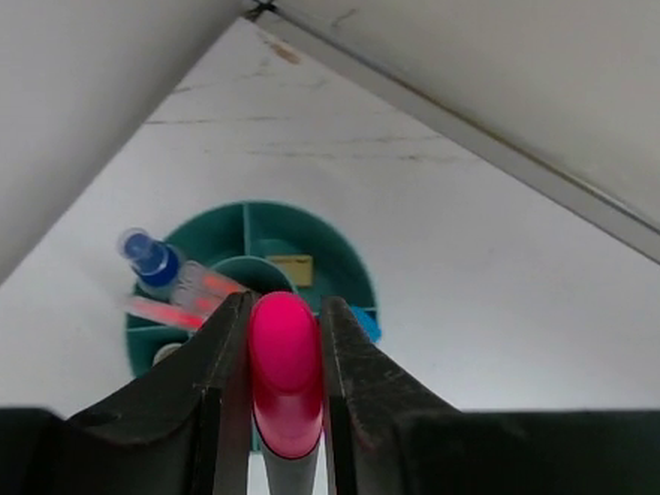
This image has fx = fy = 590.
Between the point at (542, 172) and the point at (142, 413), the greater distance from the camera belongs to the point at (542, 172).
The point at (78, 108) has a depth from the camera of 46.2 cm.
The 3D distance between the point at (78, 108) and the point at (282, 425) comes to 43.3 cm.
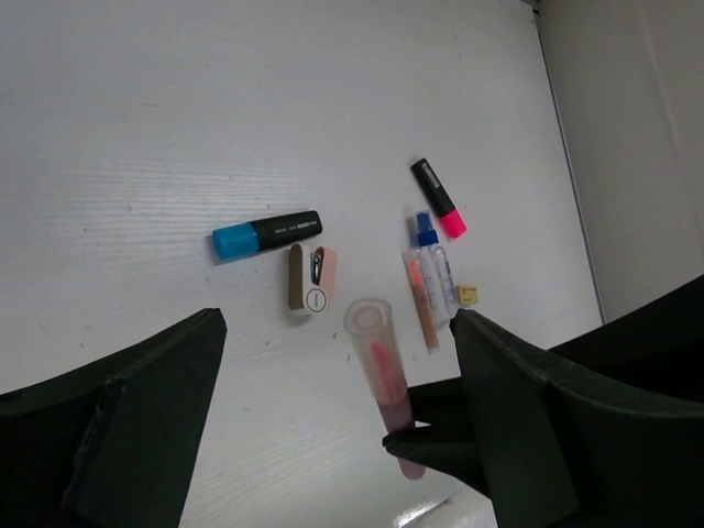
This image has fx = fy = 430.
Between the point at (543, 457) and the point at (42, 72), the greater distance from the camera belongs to the point at (42, 72).
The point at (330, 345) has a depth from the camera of 40.9 cm.
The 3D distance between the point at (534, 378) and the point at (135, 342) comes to 29.8 cm.
